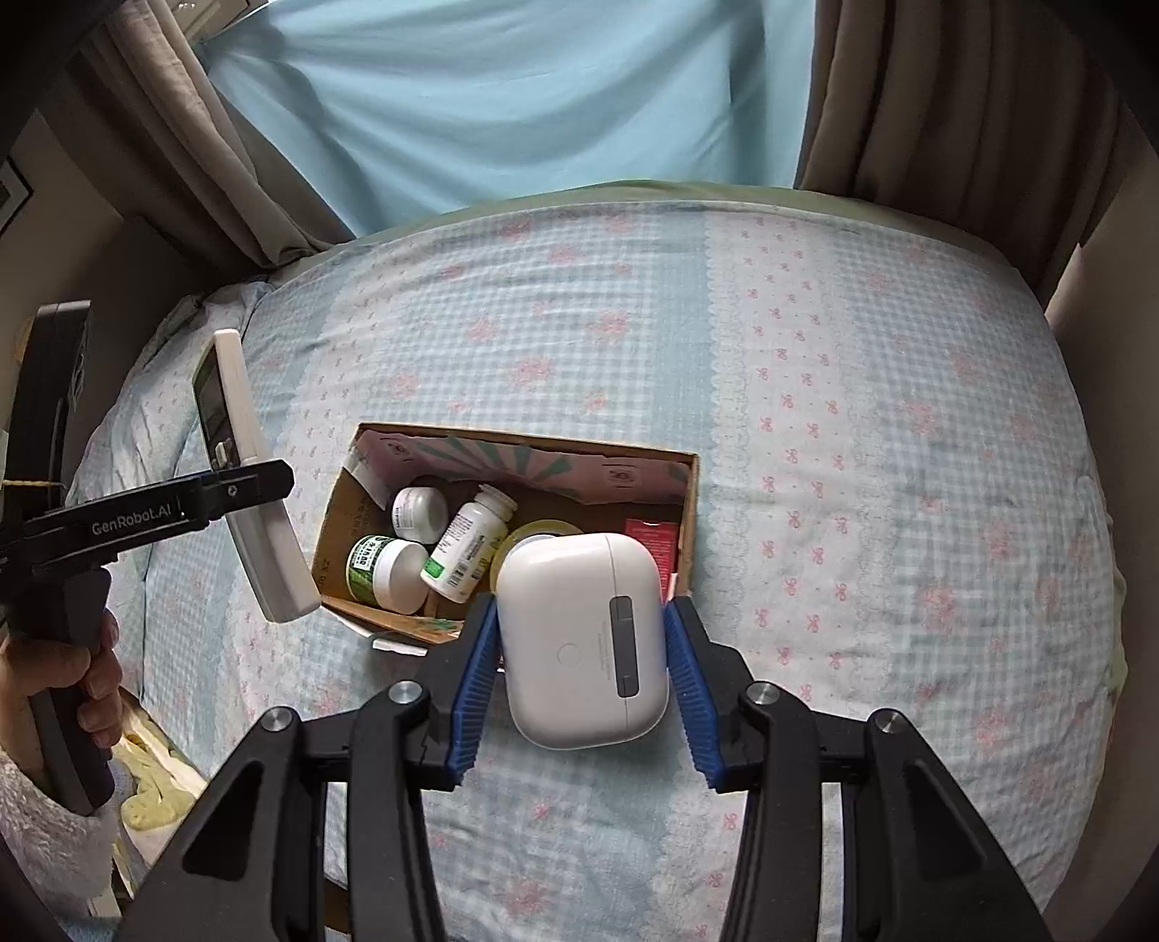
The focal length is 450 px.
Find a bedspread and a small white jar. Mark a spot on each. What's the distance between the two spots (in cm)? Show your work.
Bedspread: pixel (870, 508), depth: about 34.7 cm
Small white jar: pixel (419, 513), depth: about 39.1 cm
Gap in the image plane: about 41.6 cm
Depth gap = 39.1 - 34.7 = 4.4 cm
Distance = sqrt(gap in the image plane^2 + depth gap^2) = sqrt(41.6^2 + 4.4^2) = 41.8 cm
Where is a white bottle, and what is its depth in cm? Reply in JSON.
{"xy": [471, 544], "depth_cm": 37.8}
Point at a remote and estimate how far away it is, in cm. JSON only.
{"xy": [275, 558], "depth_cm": 17.3}
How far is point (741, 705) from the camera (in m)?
0.07
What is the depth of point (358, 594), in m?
0.37
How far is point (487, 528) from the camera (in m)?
0.39
